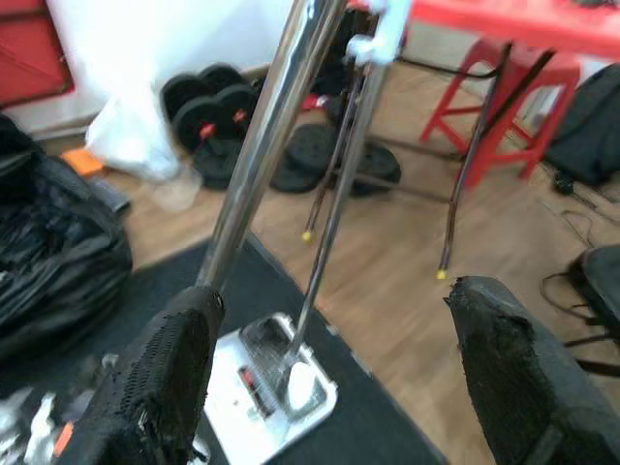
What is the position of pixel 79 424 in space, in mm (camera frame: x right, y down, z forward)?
(-36, 30, 60)

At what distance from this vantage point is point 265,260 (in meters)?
1.074

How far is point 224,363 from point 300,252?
37.9 cm

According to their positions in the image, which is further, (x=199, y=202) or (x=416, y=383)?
(x=199, y=202)

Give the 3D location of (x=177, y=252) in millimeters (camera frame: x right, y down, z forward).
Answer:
(-368, 57, 1058)

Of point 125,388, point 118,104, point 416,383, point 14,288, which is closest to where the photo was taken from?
point 125,388

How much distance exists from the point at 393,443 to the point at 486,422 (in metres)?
0.842

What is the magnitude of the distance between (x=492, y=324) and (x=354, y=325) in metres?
0.934

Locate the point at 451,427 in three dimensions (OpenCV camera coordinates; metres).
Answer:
(0.303, 0.431, 0.854)

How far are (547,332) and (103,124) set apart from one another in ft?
4.341

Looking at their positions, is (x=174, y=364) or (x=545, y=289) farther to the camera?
(x=545, y=289)

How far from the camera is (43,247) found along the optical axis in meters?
0.913

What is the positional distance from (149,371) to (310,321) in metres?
0.924

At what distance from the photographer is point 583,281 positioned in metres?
0.731

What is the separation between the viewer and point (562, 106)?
47.23 inches

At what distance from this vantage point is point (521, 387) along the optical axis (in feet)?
0.233

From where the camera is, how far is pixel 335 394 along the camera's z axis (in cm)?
81.0

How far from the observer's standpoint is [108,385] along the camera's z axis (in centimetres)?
6.5

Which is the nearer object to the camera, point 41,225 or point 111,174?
point 41,225

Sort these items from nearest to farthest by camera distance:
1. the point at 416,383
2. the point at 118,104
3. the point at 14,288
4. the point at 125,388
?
the point at 125,388 < the point at 14,288 < the point at 416,383 < the point at 118,104

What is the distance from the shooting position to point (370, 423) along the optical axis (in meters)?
0.832

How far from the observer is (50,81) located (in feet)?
3.604

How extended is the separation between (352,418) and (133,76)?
116.3 cm
